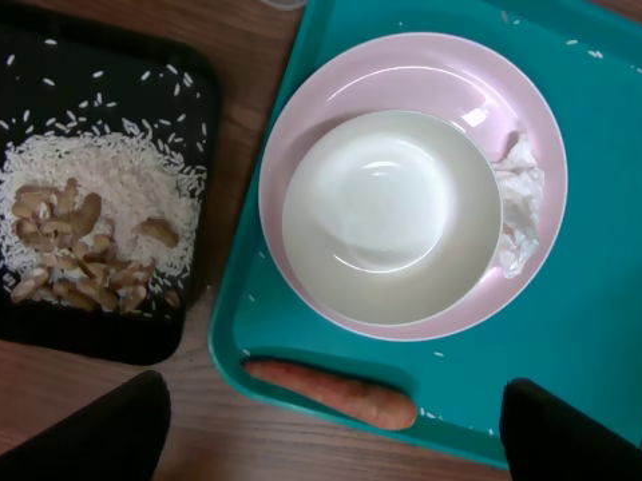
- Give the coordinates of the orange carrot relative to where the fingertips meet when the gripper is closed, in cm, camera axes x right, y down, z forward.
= (-0.1, 6.9, 19.9)
